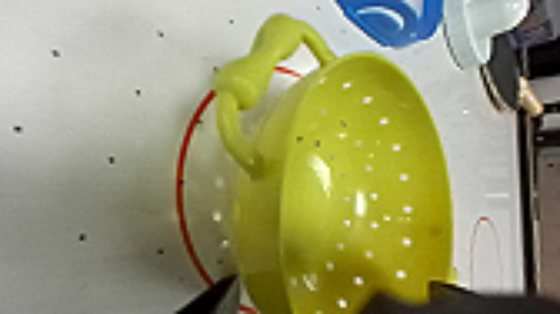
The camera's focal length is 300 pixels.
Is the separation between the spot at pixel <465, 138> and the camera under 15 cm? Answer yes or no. No.
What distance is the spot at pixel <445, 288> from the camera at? About 10.5 cm.
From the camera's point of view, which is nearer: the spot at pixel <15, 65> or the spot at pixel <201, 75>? The spot at pixel <15, 65>, I think.
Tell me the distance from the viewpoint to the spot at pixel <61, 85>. It's 9.1 cm away.
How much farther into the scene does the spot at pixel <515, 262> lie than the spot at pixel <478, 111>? Roughly 8.4 cm.
